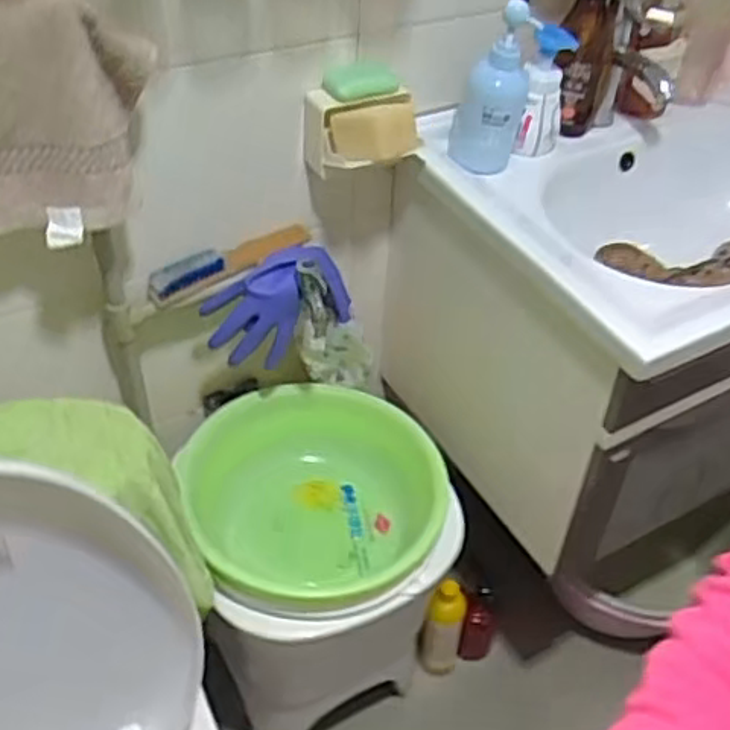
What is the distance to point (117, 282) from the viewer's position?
1042mm

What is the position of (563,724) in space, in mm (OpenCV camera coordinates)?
(327, 591, 1449)

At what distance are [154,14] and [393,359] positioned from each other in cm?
70.7

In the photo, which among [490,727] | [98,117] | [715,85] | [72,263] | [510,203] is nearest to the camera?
[98,117]

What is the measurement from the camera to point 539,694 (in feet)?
4.89

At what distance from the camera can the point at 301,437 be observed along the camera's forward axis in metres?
1.26

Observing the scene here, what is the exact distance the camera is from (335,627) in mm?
1075

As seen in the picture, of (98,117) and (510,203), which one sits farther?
(510,203)

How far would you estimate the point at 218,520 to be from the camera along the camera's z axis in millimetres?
1214

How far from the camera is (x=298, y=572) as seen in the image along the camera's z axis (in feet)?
3.95

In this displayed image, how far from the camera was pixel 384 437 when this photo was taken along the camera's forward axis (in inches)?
50.07

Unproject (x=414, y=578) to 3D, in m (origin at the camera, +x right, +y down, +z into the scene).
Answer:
(0.062, 0.262, 1.096)

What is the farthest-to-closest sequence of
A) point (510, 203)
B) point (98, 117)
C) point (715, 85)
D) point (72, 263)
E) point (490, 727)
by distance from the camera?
point (490, 727) → point (715, 85) → point (510, 203) → point (72, 263) → point (98, 117)

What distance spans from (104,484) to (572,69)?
0.74 meters

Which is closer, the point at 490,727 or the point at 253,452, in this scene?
the point at 253,452

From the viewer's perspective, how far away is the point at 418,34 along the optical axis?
1085 millimetres

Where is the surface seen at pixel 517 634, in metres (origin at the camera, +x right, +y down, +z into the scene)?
(0.257, 0.453, 1.486)

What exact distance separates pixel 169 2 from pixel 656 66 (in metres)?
0.61

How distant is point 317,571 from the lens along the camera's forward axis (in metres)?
1.21

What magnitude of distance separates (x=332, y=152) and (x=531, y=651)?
92.5cm

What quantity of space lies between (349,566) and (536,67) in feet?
2.21

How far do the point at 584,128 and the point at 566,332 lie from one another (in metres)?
0.39
